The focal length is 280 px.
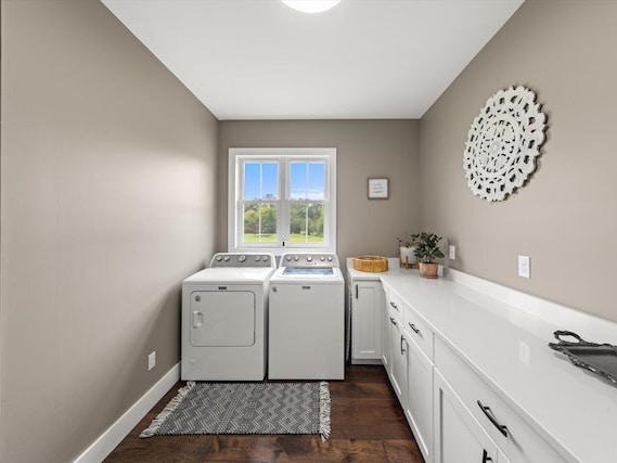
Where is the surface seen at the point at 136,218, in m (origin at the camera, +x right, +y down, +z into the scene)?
(-1.12, -0.09, 1.86)

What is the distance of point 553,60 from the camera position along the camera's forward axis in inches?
50.8

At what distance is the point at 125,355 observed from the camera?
69.8 inches

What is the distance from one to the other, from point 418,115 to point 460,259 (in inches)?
65.8

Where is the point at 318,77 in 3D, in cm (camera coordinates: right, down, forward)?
(8, -123, 225)

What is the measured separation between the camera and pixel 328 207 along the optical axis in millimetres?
3244

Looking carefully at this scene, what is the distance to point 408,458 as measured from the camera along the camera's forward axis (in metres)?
1.58

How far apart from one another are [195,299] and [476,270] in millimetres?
2153

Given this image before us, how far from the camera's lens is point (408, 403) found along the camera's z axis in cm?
176

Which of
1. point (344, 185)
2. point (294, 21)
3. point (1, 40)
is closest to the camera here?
point (1, 40)

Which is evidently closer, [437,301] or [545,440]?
[545,440]

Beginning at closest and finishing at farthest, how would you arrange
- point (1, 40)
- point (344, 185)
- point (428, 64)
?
point (1, 40)
point (428, 64)
point (344, 185)

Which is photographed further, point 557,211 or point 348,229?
point 348,229

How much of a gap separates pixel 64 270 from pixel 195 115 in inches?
72.1

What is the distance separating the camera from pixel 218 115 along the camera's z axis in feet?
10.1

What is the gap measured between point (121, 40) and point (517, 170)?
95.1 inches

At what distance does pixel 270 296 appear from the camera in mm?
2352

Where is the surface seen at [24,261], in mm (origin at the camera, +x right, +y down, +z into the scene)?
(-1157, 123, 1175)

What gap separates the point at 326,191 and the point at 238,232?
1134 mm

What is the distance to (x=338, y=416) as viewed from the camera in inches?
75.8

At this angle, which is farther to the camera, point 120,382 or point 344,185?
point 344,185

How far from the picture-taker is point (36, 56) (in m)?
1.22

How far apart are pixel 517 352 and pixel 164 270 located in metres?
2.21
